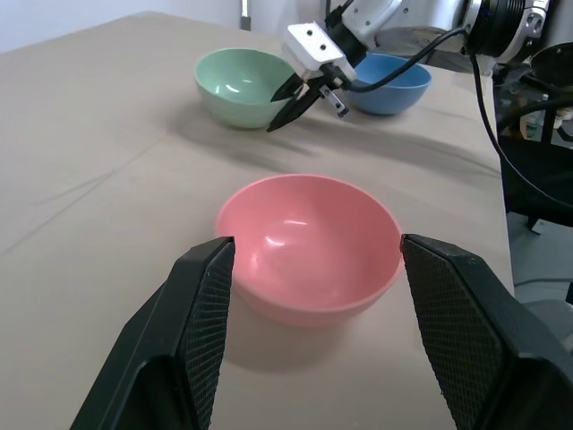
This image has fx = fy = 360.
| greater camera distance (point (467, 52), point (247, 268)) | point (467, 52) |
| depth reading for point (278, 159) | 16.0 inches |
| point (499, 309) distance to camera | 2.5 inches |
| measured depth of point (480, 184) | 15.7 inches |
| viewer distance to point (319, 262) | 11.5 inches |
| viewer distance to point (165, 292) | 2.7 inches |
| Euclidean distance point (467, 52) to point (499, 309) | 14.7 inches |
